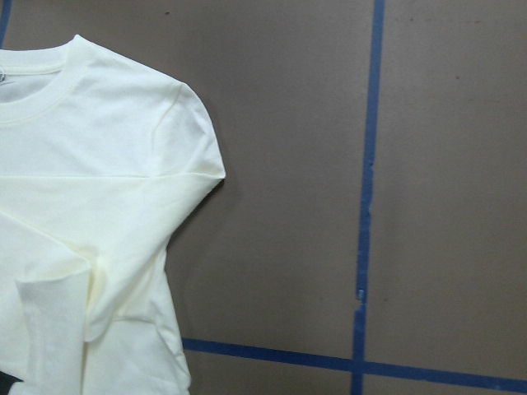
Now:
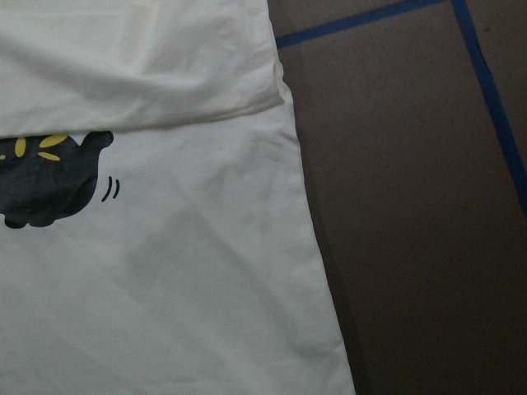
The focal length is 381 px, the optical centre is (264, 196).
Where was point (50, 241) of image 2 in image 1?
out of view
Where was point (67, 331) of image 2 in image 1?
out of view
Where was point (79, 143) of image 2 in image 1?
out of view
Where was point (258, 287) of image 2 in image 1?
out of view
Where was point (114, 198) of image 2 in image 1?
out of view
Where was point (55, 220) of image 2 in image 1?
out of view
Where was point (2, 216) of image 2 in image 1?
out of view
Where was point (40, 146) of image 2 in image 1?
out of view
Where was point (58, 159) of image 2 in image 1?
out of view
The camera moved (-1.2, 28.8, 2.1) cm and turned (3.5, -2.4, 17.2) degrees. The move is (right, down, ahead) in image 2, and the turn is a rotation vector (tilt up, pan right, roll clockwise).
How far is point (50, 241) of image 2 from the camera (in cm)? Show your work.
In image 1: out of view, so can't triangulate
Estimated depth ≈ 31.4 cm
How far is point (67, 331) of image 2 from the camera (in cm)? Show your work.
In image 1: out of view, so can't triangulate
Estimated depth ≈ 29.6 cm
